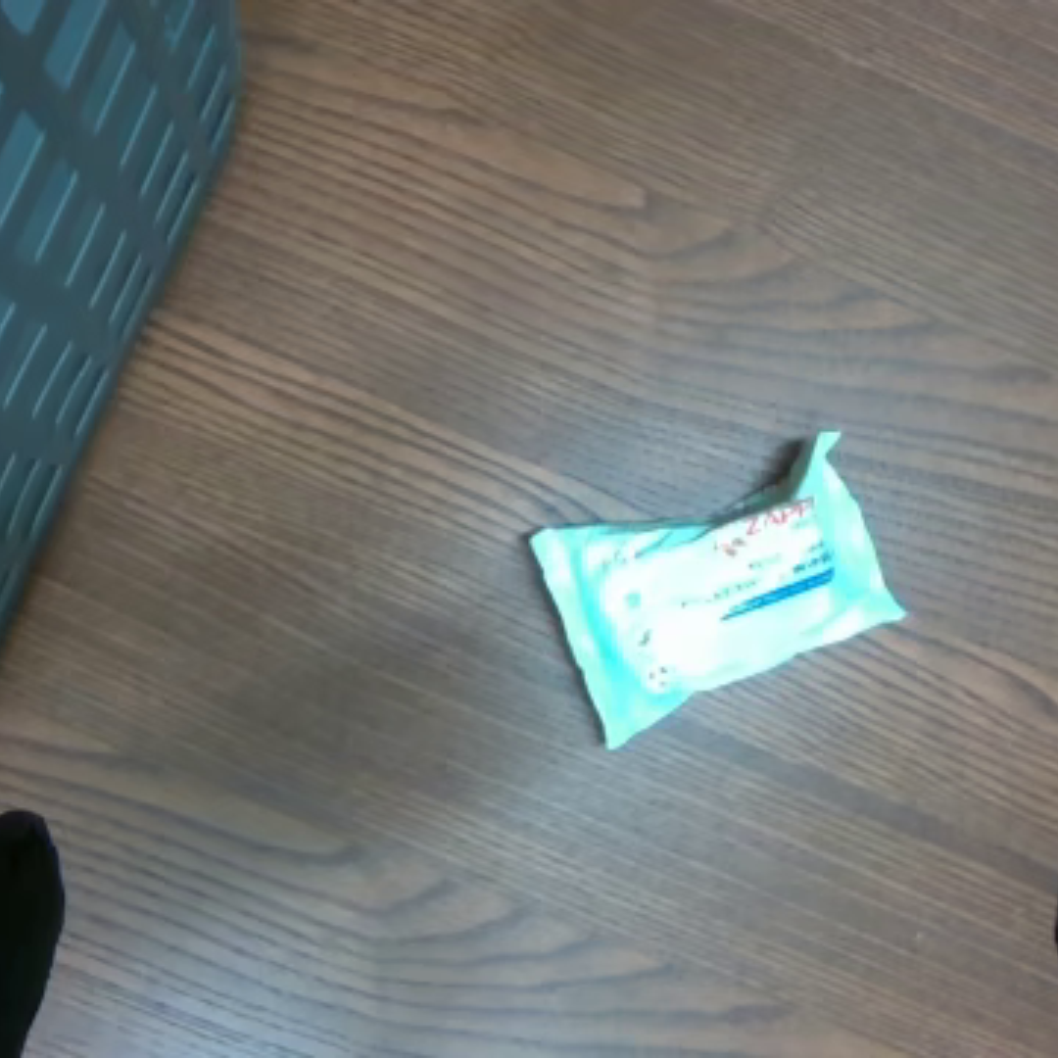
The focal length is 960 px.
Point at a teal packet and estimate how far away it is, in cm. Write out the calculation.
Pixel: (695, 601)
Endpoints: (568, 643), (865, 530)
Size in pixels = √((865 - 568)² + (643 - 530)²) = 318 px
Real size ≈ 12.3 cm
Distance from the camera = focal length · real size / size in pixels = 960 · 12.3 / 318 = 37.1 cm
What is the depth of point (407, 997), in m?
0.363
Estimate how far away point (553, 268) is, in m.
0.381
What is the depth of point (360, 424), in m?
0.371
